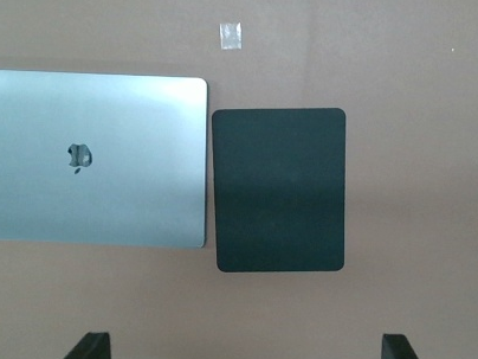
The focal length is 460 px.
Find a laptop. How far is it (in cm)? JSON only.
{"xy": [73, 156], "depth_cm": 55.3}
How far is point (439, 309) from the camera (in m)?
0.603
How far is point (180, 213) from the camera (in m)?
0.568
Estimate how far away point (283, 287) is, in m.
0.597
